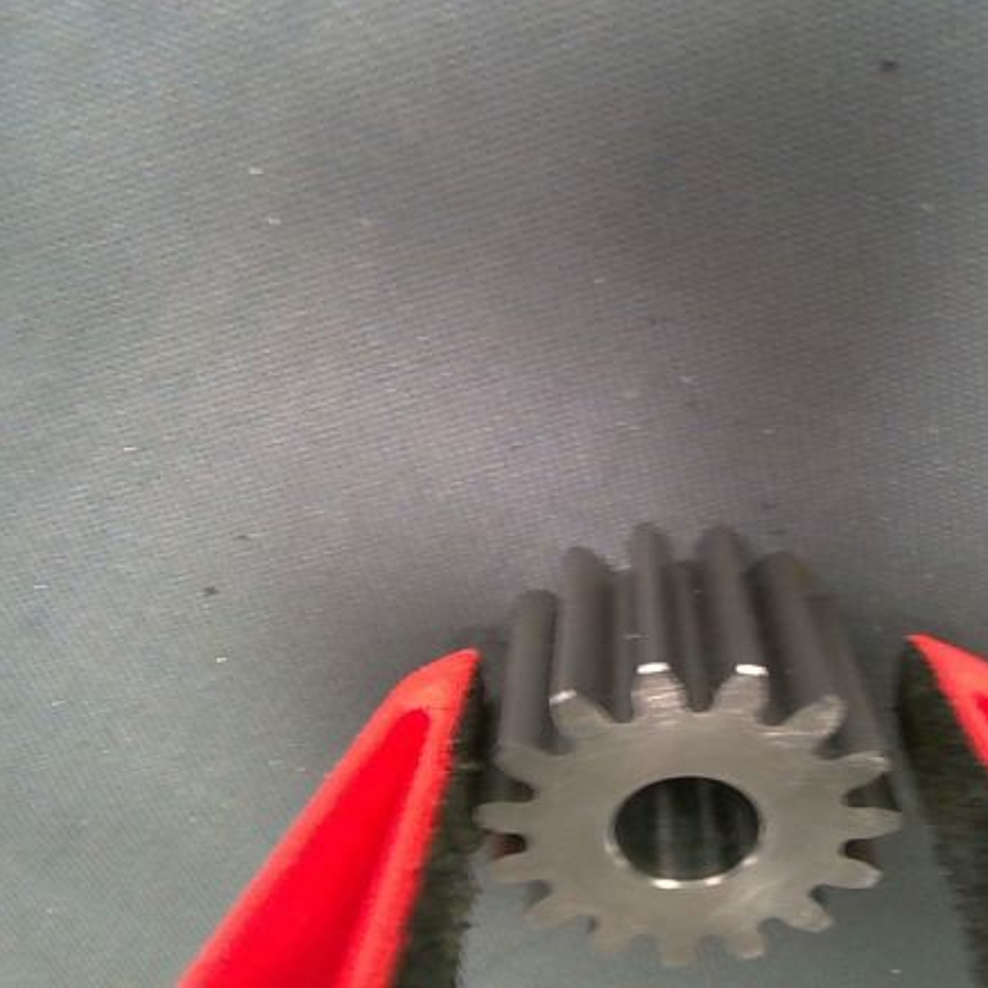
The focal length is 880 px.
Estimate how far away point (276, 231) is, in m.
0.08
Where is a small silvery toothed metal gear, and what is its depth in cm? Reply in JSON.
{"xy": [690, 744], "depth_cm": 7.8}
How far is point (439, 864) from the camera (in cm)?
7.0
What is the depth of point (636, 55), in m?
0.08
